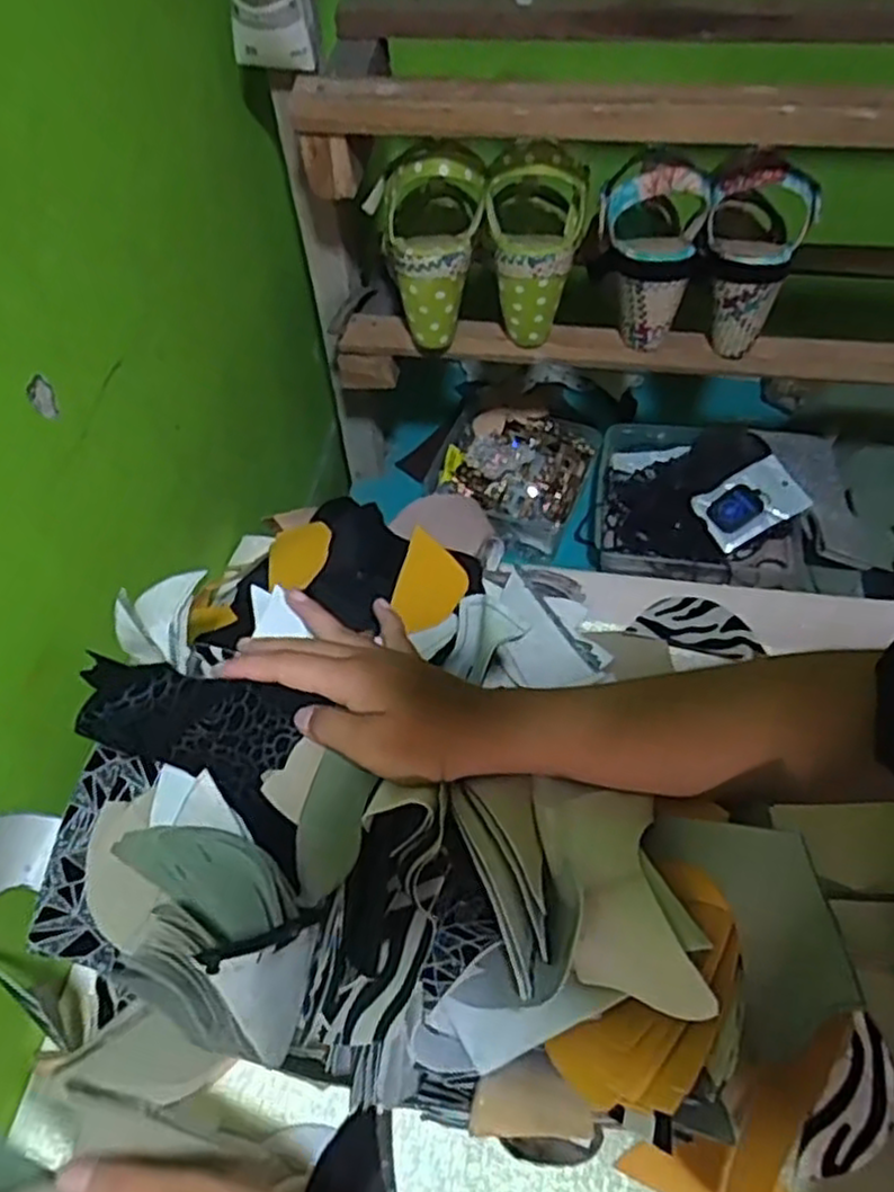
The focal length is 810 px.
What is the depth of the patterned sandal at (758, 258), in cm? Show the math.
Edge pixels: (804, 172), (714, 352)
Physical span ≈ 15.8 cm
Span in the image = sqrt((804 - 714)^2 + (352 - 172)^2) = 201 px
Distance from the camera = focal length * physical span / span in the image = 810 * 15.8 / 201 = 63.7 cm
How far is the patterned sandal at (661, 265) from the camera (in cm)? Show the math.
Edge pixels: (679, 160), (630, 349)
Physical span ≈ 15.7 cm
Span in the image = sqrt((679 - 630)^2 + (349 - 160)^2) = 195 px
Distance from the camera = focal length * physical span / span in the image = 810 * 15.7 / 195 = 65.2 cm
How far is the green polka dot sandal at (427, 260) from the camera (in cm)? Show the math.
Edge pixels: (439, 143), (427, 352)
Physical span ≈ 17.1 cm
Span in the image = sqrt((439 - 427)^2 + (352 - 143)^2) = 209 px
Distance from the camera = focal length * physical span / span in the image = 810 * 17.1 / 209 = 66.3 cm
